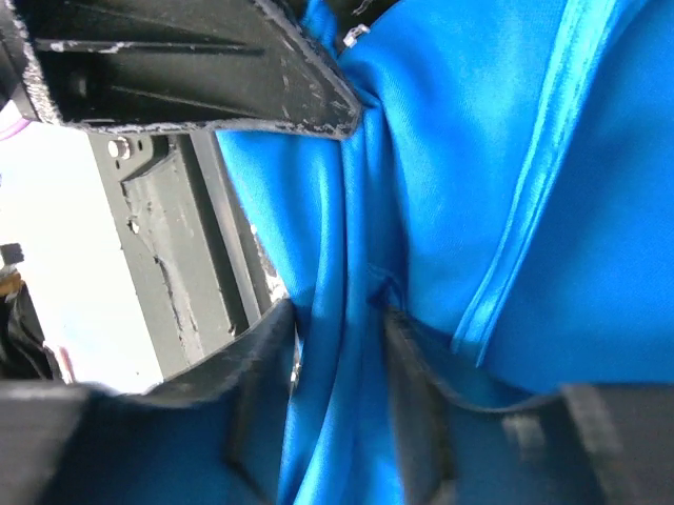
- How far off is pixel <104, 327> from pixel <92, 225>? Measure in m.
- 0.108 m
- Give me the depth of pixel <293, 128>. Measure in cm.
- 11.4 cm
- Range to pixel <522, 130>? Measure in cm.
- 10.0 cm
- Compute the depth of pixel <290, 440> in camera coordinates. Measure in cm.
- 12.8 cm
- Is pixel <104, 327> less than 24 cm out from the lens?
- No
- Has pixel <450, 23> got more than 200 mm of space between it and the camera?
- No
